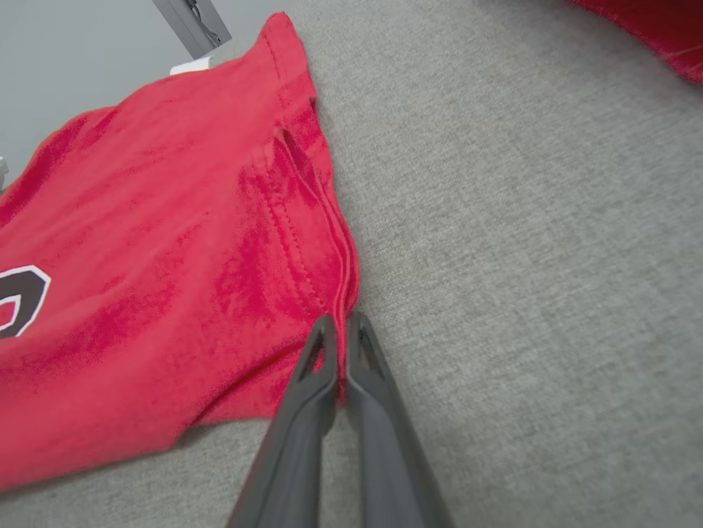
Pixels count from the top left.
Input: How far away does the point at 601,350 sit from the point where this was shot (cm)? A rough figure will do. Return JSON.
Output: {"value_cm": 8}
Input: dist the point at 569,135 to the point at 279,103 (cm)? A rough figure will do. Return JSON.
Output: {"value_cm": 11}
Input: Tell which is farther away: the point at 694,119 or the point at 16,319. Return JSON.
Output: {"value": "point at 16,319"}
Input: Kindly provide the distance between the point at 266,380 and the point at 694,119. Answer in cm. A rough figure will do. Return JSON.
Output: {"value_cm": 14}
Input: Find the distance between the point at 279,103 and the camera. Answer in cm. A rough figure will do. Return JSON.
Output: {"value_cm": 16}
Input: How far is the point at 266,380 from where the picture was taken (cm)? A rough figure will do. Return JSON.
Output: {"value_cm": 10}
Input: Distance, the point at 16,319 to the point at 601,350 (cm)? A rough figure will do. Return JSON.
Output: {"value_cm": 21}
